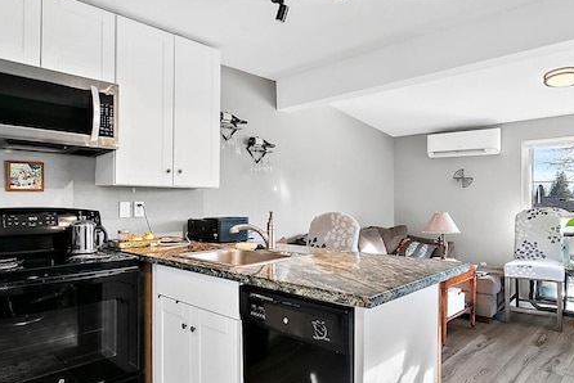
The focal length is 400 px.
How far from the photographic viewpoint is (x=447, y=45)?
2.68 meters

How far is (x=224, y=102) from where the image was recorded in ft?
11.7

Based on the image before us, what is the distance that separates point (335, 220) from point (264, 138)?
1096mm

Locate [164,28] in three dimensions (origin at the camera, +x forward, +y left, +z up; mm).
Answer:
(2846, 812, 1086)

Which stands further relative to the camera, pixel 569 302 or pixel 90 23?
pixel 569 302

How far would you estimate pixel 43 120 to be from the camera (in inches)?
88.8

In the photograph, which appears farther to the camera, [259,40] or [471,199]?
[471,199]

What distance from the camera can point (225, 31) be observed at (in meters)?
2.89

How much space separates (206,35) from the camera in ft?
9.68

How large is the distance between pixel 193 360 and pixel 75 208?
1312mm

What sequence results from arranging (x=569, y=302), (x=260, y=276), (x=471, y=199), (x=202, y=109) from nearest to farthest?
(x=260, y=276) < (x=202, y=109) < (x=569, y=302) < (x=471, y=199)

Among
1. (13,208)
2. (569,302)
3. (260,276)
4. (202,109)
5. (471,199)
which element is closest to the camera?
(260,276)

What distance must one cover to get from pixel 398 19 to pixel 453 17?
0.34 m

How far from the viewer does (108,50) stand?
256 cm

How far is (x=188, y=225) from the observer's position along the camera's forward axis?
3.18 metres

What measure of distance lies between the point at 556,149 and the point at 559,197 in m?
0.56

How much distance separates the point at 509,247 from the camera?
4.64m

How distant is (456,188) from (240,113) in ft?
10.2

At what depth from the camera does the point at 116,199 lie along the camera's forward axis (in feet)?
9.38

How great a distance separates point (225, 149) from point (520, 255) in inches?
133

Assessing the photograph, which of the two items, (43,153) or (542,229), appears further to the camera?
(542,229)

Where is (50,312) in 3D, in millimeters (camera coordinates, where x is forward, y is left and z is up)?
(1979, 1120, -587)

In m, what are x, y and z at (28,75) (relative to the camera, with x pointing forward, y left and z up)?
(2.24, 1.32, 0.59)
